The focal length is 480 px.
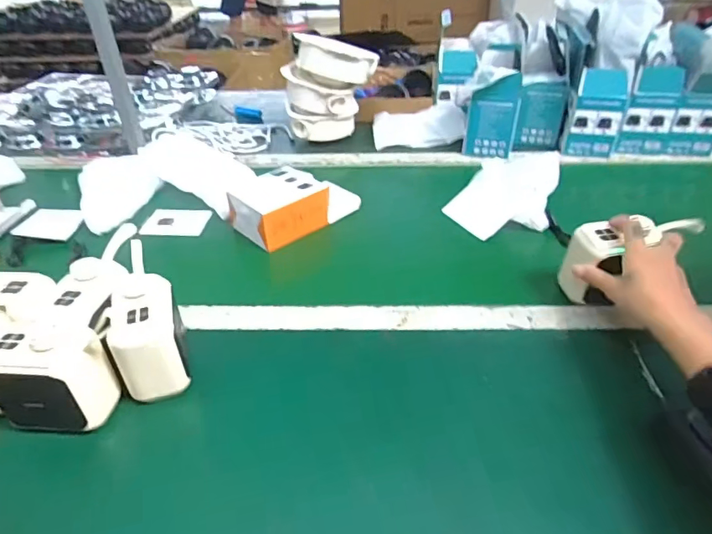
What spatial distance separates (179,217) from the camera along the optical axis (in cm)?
75.2

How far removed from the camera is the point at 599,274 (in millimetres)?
503

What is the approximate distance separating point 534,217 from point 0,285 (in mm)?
658

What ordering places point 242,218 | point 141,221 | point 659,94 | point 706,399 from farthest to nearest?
point 659,94 > point 141,221 > point 242,218 > point 706,399

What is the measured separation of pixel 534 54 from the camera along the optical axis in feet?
3.278

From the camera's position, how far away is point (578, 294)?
55.4 centimetres

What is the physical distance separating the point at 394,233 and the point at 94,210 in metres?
0.468

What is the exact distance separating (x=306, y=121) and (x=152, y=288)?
0.569m

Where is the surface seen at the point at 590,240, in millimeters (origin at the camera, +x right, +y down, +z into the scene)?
(257, -29, 522)

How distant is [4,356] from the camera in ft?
1.263

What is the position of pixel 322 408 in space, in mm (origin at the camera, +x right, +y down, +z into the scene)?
(-33, 139, 465)

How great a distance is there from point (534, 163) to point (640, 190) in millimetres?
324

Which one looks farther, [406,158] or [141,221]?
[406,158]

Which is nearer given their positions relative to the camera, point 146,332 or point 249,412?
point 146,332

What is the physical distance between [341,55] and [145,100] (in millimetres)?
550

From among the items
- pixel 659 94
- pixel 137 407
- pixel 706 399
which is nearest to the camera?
pixel 706 399

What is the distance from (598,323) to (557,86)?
0.541 m

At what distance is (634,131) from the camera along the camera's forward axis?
2.928 ft

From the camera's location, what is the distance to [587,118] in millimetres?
863

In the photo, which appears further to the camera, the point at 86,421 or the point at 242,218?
the point at 242,218

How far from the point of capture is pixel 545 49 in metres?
0.972

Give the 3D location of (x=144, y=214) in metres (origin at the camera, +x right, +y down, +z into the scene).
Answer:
(-0.340, -0.084, 0.765)

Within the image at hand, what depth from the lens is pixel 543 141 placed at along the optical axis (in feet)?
3.111
